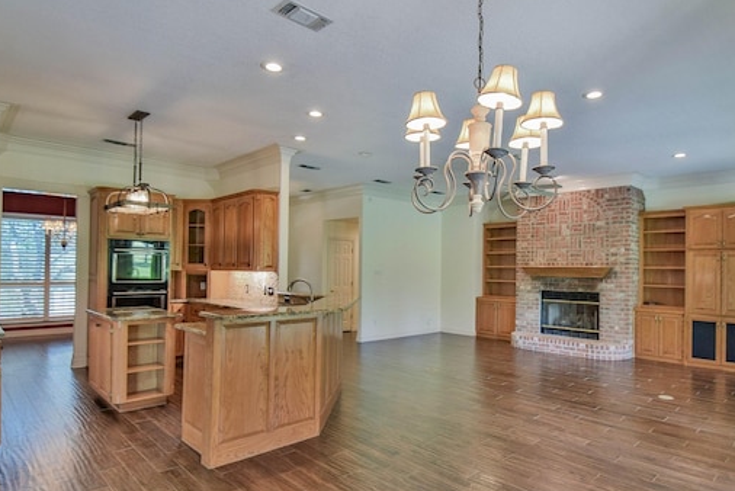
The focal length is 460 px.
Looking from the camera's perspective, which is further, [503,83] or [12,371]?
[12,371]

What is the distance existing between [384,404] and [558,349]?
4284 mm

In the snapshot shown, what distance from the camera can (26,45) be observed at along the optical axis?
11.5ft

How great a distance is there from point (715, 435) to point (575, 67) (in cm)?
337

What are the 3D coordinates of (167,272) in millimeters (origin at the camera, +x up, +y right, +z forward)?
(-389, -2802, 6687)

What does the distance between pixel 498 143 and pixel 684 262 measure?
21.3ft

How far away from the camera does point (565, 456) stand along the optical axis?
11.1 feet

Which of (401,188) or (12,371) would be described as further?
(401,188)

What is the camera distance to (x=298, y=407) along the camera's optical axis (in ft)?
12.3

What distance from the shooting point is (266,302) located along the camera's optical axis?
6.38 m

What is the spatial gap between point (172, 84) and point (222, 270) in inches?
136

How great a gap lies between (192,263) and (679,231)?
7.72 m

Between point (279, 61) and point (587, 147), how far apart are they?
13.1 ft

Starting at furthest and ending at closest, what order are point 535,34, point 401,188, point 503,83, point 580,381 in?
1. point 401,188
2. point 580,381
3. point 535,34
4. point 503,83

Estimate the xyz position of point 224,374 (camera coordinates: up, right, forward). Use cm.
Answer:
(-92, -102, 334)

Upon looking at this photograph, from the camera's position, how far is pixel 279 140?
5771 mm

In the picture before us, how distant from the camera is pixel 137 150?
21.3 ft

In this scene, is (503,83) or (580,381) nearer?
(503,83)

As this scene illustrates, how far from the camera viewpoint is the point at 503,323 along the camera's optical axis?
9015 mm

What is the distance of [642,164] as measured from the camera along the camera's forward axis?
648 cm

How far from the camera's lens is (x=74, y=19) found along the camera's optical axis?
10.1 feet

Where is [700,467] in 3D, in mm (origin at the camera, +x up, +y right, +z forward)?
(-1634, 2460, 3161)

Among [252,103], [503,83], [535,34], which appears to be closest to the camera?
[503,83]
